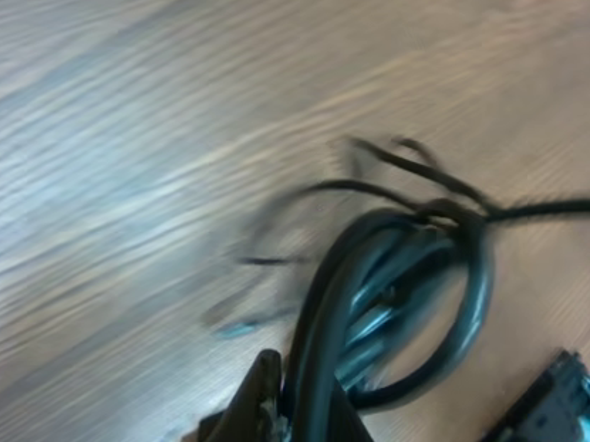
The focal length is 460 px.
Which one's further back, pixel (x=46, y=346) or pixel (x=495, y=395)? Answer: Pixel (x=495, y=395).
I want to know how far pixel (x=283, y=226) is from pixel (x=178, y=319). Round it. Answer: 11 centimeters.
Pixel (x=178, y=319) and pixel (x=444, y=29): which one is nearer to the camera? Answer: Pixel (x=178, y=319).
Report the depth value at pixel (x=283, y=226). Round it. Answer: 38 centimeters.
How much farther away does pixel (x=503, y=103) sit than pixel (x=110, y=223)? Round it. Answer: 17 centimeters.
